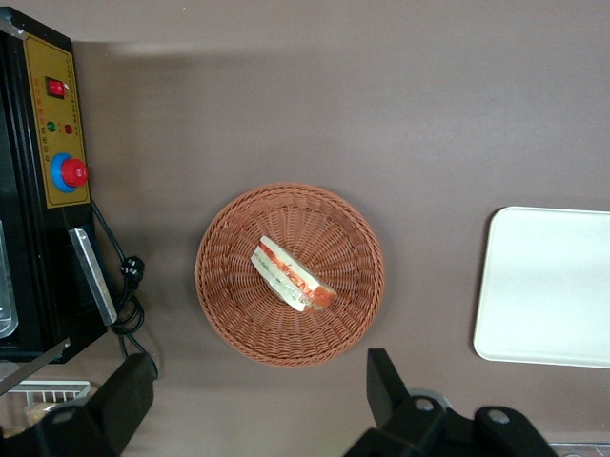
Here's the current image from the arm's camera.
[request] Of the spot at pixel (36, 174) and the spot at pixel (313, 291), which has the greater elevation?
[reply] It's the spot at pixel (36, 174).
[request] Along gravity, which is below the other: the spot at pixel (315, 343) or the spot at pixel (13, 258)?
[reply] The spot at pixel (315, 343) is lower.
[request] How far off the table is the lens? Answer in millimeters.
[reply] The camera is at 608 mm.
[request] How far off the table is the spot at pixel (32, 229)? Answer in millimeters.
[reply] It's 145 mm up.
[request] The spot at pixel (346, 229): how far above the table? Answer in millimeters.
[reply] It's 21 mm up.
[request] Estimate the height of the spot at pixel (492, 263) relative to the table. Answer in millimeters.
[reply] Its height is 0 mm.
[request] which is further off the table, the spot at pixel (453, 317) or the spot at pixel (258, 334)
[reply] It's the spot at pixel (258, 334).
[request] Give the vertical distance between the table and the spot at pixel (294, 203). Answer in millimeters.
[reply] Its height is 24 mm.
